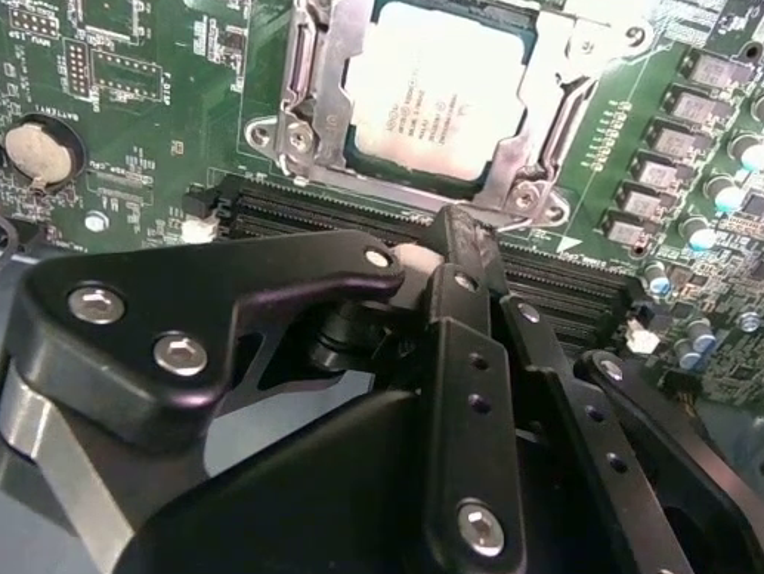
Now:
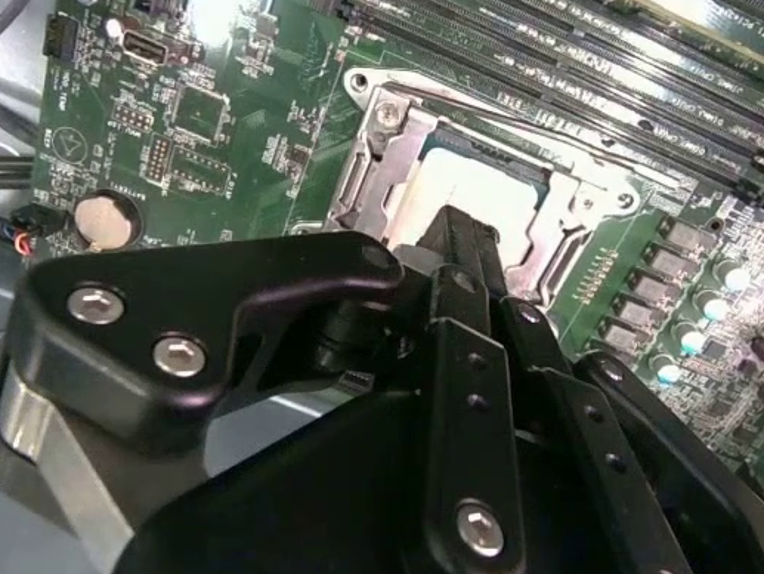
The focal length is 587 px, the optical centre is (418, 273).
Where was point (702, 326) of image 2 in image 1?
[740, 179]
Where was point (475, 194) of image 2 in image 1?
[448, 58]
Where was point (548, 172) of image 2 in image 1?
[534, 13]
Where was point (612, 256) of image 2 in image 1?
[625, 109]
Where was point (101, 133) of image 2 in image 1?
[6, 48]
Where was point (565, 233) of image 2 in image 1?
[564, 89]
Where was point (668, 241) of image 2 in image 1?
[692, 81]
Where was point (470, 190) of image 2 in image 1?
[442, 52]
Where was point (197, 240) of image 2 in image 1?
[147, 158]
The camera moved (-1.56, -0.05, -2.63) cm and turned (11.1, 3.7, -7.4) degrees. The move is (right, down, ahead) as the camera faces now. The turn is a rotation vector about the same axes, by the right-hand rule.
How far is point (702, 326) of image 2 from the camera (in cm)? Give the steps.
Match in image 1: (740, 179)
Lens distortion: small
With the camera's turn undone = (740, 179) rotated by (-11.1, -3.7, 7.4) degrees = (693, 333)
Disparity in x = 693 - 702 = -9 px, too small to triangulate
Depth: about 21.0 cm
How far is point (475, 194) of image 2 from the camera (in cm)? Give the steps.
Match in image 1: (448, 58)
Lens distortion: small
With the camera's turn undone = (448, 58) rotated by (-11.1, -3.7, 7.4) degrees = (428, 183)
Disparity in x = 428 - 475 = -47 px
Pixels from centre = 428 - 418 = 10 px
Depth = (focal length * move right - pixels from centre * move ahead) / disparity = (587 * (-1.56) - 10 * (-2.63)) / (-47) = (-915.72 - (-26.3)) / (-47) = -889.42 / (-47) = 18.9 cm
